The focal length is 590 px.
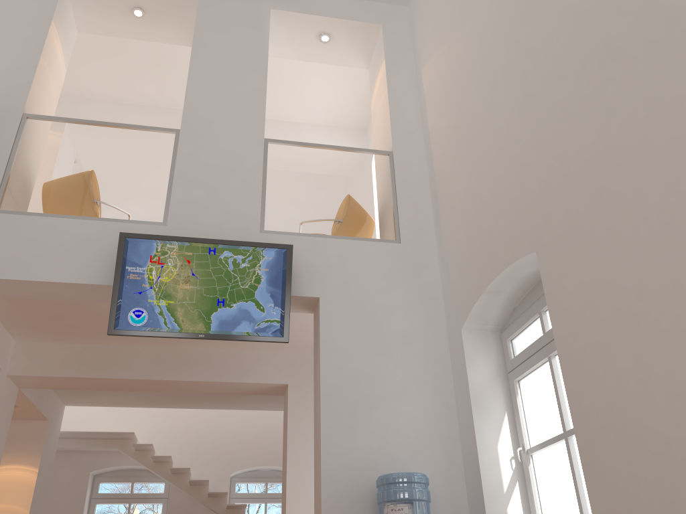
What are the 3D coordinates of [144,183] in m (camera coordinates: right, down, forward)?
(-1.79, -0.66, 5.34)

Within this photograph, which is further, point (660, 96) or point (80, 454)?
point (80, 454)

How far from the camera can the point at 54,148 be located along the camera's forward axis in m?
5.34

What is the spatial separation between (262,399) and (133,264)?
16.3ft

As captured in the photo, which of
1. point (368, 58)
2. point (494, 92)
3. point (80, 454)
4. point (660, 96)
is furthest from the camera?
point (80, 454)

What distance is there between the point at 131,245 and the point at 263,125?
6.28 ft

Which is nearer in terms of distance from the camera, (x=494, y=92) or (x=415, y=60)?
(x=494, y=92)

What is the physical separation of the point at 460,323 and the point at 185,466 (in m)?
7.14

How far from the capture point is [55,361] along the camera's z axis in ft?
22.3

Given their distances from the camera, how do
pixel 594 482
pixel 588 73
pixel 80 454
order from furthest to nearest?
pixel 80 454 > pixel 588 73 > pixel 594 482

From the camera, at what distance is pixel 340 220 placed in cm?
555

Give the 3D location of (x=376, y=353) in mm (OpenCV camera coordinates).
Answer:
(276, 799, 4940)

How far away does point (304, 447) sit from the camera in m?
6.86

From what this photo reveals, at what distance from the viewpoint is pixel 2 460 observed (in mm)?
8009

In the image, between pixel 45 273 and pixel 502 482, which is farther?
pixel 45 273

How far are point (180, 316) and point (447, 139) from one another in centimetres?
286

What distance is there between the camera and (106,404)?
9.15 m

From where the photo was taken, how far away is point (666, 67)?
8.79 feet

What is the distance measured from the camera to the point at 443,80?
18.8 feet

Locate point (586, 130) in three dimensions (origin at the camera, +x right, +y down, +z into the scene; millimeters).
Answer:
(1342, -696, 3273)

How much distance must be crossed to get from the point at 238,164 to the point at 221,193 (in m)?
0.37

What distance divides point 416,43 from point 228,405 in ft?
19.9

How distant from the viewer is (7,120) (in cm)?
537
